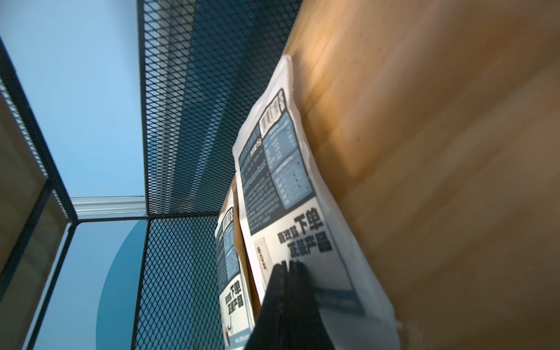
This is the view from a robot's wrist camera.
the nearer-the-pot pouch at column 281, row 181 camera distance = 101 millimeters
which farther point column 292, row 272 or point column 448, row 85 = Point column 292, row 272
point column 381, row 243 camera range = 68 millimeters
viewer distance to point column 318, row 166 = 97 millimeters
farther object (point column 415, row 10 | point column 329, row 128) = Point column 329, row 128
